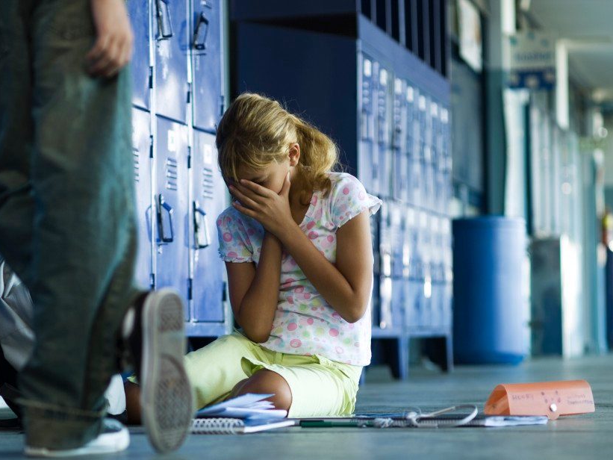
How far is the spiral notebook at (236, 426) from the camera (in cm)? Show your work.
Opposite edges: (191, 426), (293, 426)
True size ≈ 22.6 cm
Size in the image = 293 − 191 = 102 px
Focal length ≈ 1160 px
Depth = focal length × true size / size in the image = 1160 × 22.6 / 102 = 257.0 cm
